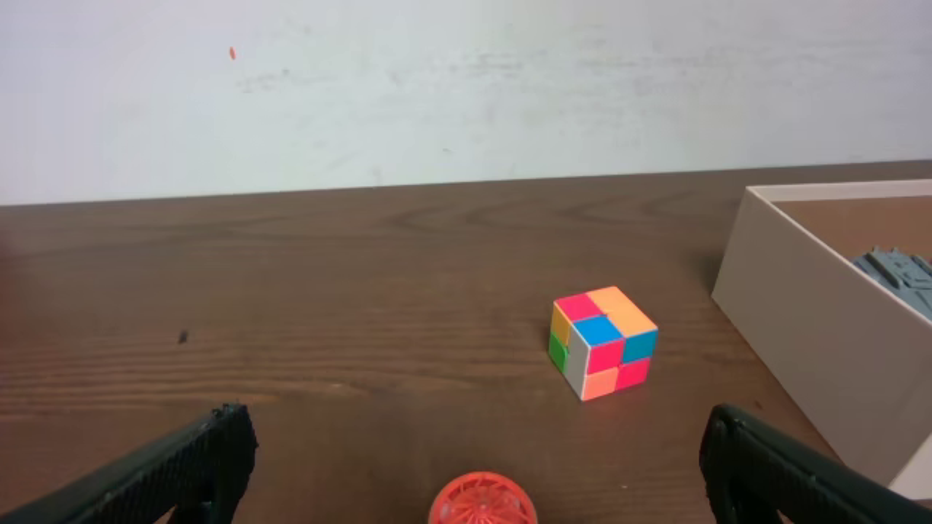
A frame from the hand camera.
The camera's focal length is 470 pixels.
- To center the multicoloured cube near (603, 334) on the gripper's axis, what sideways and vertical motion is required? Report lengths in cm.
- 8.3 centimeters right; 9.5 centimeters down
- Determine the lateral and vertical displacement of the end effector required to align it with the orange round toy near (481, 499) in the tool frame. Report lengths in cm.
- 0.6 centimeters right; 13.2 centimeters down
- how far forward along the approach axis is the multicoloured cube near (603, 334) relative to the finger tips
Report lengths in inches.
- about 6.8 inches
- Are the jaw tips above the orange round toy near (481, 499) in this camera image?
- yes
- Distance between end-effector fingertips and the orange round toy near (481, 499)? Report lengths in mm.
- about 157 millimeters
